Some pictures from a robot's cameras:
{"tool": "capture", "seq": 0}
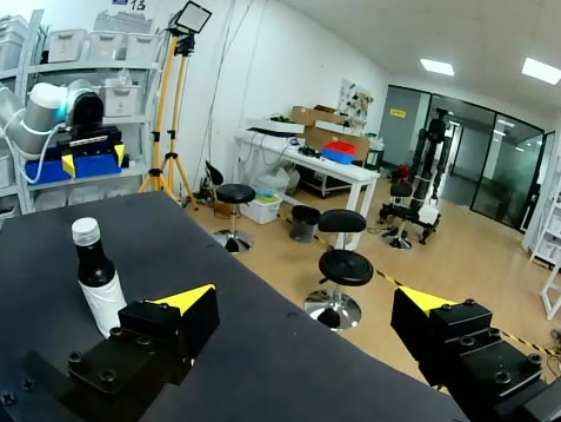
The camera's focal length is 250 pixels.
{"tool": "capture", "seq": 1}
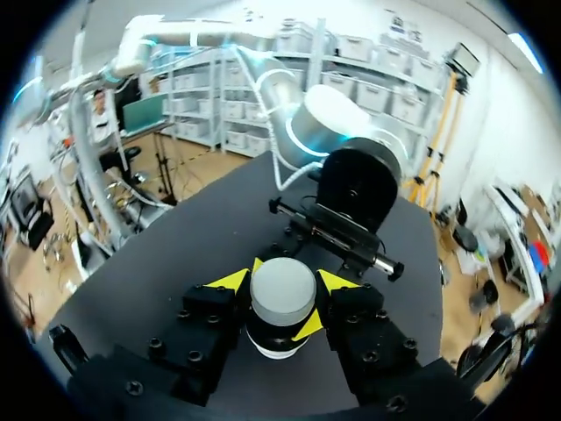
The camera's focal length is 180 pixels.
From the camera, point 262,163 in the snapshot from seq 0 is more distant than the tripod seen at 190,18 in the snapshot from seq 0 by 2.03 m.
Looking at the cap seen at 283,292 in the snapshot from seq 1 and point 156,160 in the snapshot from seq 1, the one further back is point 156,160 in the snapshot from seq 1.
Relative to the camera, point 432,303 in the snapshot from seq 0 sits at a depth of 0.08 m.
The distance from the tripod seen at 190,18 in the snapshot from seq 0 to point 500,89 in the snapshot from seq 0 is 4.82 m.
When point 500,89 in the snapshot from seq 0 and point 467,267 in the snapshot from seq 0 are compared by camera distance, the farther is point 500,89 in the snapshot from seq 0.
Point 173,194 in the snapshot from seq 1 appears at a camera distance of 1.49 m.
